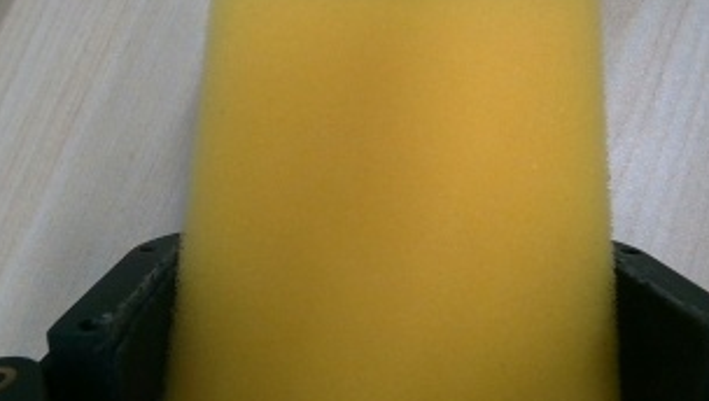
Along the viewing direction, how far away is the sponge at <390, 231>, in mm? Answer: Maybe 77 millimetres.
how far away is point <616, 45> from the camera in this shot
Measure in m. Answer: 0.128 metres, roughly.
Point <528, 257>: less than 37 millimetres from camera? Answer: No
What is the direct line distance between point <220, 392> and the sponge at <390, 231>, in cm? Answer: Around 3.5 centimetres, point to point.
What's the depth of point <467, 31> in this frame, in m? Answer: The depth is 0.083 metres.
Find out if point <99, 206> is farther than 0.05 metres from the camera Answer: Yes
